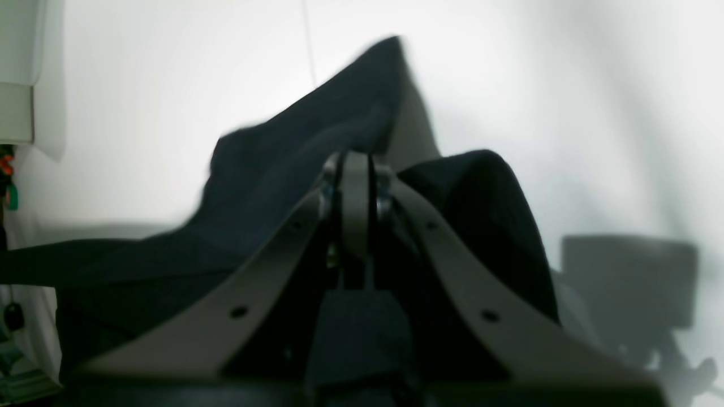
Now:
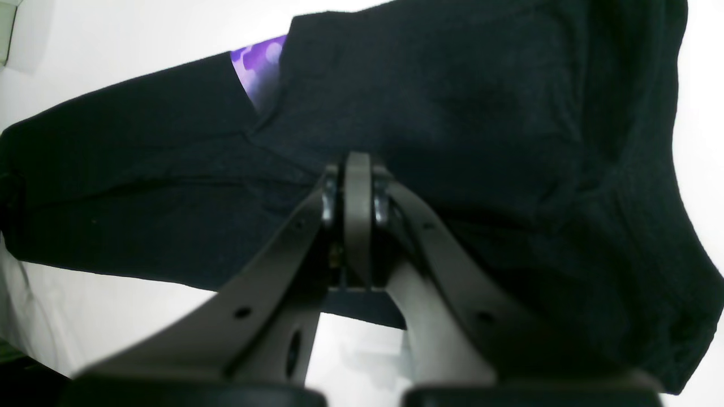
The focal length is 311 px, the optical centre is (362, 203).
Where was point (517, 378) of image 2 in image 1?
on the gripper
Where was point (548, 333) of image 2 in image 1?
on the gripper
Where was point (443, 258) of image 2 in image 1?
on the gripper
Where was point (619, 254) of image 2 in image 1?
out of view
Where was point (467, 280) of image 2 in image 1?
on the gripper
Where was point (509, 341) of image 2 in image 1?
on the gripper
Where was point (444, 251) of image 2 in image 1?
on the gripper
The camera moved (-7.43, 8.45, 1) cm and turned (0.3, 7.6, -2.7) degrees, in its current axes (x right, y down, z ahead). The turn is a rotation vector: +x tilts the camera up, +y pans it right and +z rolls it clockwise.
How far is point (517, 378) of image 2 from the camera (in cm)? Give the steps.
Same point in image 1: it moves with the camera, so can't triangulate
Depth ≈ 4.6 cm
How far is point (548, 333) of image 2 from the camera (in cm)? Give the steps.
Same point in image 1: it moves with the camera, so can't triangulate
Depth ≈ 5.4 cm
